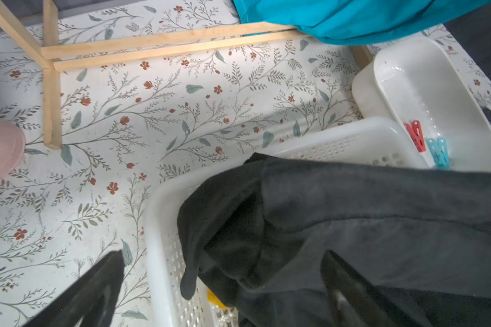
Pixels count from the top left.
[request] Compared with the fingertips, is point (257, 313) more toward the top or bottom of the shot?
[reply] Bottom
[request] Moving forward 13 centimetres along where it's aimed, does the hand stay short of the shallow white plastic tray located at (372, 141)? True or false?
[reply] True
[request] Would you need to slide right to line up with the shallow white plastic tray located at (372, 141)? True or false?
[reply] True
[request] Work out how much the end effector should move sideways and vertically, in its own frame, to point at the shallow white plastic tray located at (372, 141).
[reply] 21.7 centimetres right, 3.8 centimetres down
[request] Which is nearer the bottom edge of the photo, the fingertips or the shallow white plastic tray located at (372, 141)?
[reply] The fingertips
